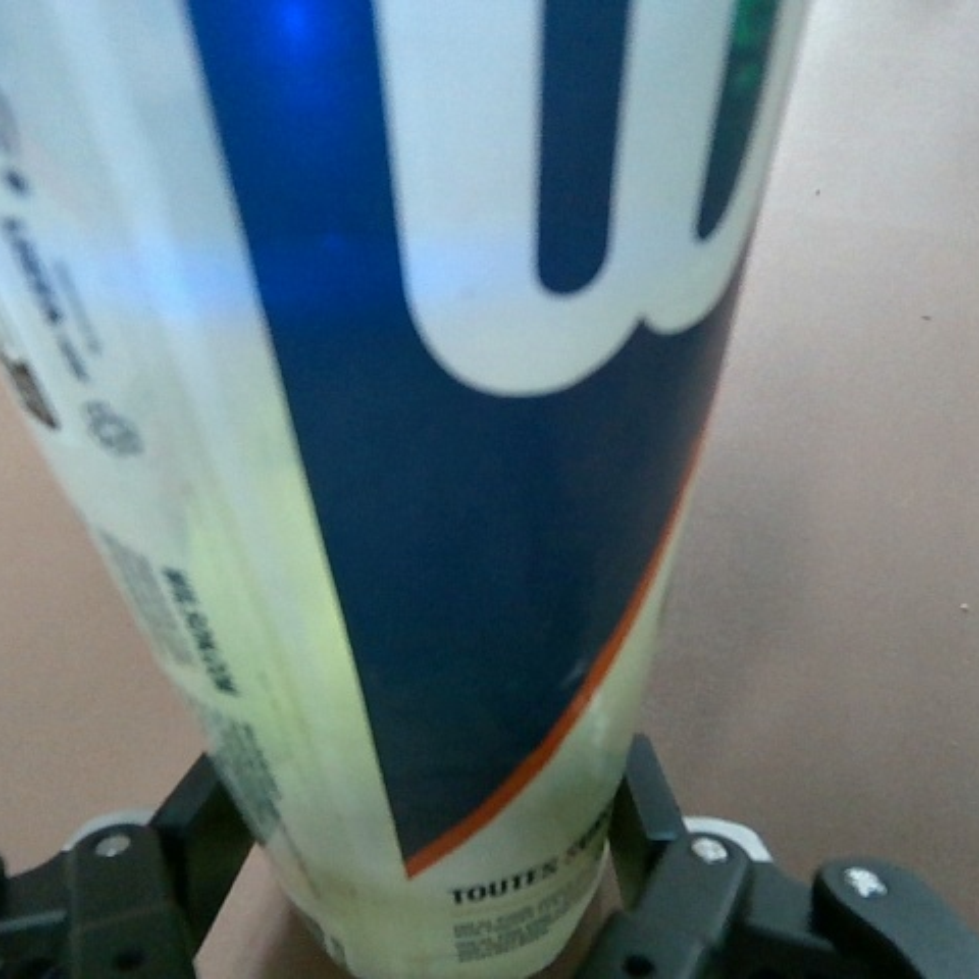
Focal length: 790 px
the can @ (x=347, y=290) distance (gripper tips): 5.2 inches
